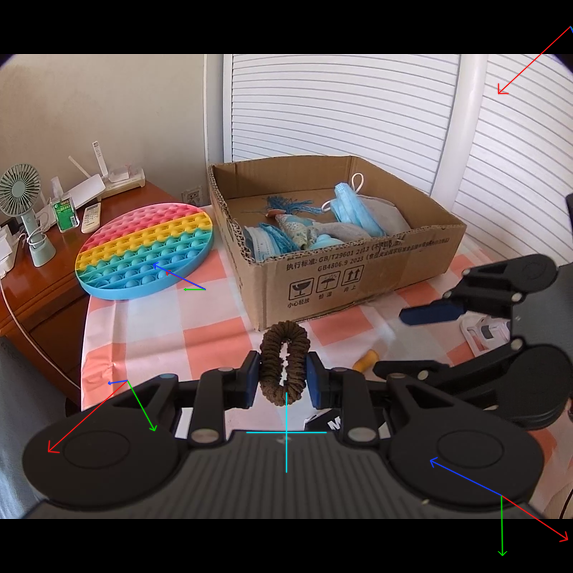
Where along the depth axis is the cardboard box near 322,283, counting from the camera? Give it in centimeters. That's 21.3 cm.
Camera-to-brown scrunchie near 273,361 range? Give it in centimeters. The depth is 15.0 cm.
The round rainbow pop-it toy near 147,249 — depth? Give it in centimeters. It's about 29.5 cm away.
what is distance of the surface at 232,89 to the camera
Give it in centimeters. 68.7 cm from the camera.
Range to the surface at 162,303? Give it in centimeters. Depth: 25.0 cm.
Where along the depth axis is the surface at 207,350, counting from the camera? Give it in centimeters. Roughly 21.6 cm.
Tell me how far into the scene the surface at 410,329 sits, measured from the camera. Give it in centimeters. 24.1 cm from the camera.
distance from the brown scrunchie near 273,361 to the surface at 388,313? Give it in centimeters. They're about 15.4 cm apart.
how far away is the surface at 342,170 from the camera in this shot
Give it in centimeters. Roughly 42.4 cm.
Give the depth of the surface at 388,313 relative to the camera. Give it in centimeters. Depth: 25.4 cm.
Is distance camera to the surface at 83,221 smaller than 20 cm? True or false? False.
